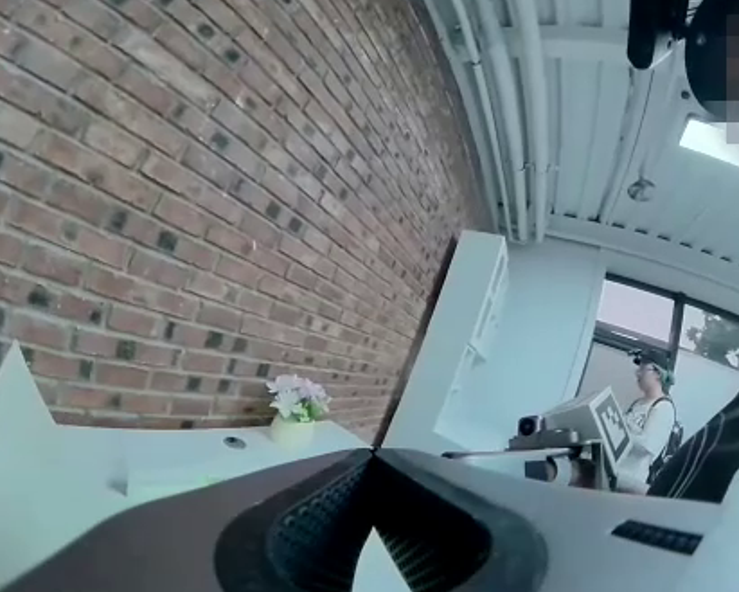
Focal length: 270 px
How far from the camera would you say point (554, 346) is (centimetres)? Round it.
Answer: 215 cm
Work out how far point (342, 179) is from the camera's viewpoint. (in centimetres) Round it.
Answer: 82 cm
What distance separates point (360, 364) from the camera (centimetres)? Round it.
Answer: 116 cm
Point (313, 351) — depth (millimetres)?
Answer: 901 mm
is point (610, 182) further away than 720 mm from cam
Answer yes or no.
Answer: yes
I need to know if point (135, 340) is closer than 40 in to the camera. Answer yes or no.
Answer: yes
